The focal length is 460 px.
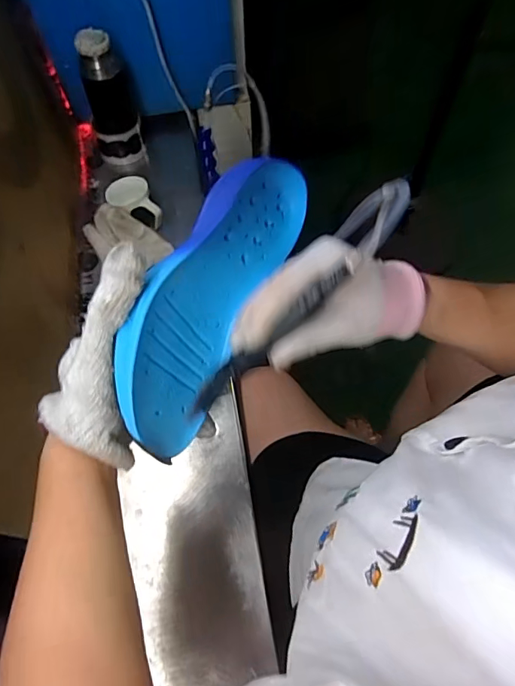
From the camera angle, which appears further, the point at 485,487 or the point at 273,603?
the point at 273,603

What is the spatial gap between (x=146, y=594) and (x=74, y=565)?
0.251 meters

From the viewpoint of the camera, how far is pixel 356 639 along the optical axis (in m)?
0.202

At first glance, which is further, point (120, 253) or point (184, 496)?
point (184, 496)

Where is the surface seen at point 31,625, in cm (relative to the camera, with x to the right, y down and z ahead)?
(-12.0, 15.1, 24.7)

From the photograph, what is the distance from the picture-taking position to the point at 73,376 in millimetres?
299

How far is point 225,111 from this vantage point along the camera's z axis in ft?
2.758

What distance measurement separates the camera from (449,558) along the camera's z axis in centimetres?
18.4

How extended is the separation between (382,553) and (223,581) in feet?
1.093

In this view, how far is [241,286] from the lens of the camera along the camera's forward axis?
0.386m

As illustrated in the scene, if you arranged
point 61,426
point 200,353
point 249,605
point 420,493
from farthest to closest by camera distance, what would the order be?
point 249,605 > point 200,353 > point 61,426 > point 420,493

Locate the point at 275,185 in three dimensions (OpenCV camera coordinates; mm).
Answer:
(16, -136, 399)

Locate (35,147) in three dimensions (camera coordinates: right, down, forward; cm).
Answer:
(-29.5, -26.0, 61.6)

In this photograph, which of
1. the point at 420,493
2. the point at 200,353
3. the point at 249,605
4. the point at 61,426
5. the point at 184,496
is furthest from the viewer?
the point at 184,496

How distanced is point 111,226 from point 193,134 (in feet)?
1.009

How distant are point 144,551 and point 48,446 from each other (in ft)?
0.854

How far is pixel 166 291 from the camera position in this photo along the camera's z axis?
12.88 inches

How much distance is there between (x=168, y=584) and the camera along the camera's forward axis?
0.491m

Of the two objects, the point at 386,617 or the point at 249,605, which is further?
the point at 249,605

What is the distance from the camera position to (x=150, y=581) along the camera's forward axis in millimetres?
489

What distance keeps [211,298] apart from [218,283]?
0.013m

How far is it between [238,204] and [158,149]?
552 mm

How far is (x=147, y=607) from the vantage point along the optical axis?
18.78 inches
